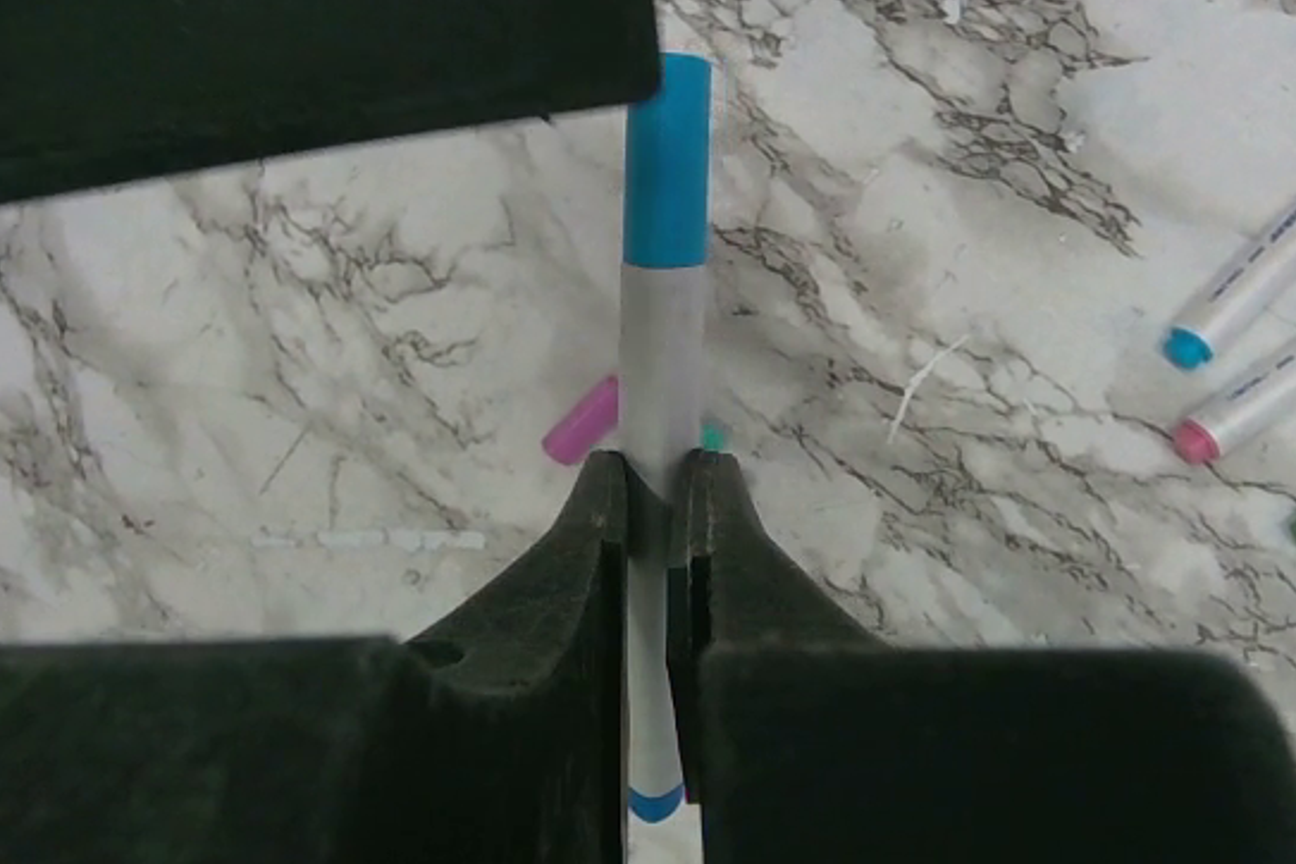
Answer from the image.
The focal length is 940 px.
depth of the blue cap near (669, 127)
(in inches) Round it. 5 inches
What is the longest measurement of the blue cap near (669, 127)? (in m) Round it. 0.03 metres
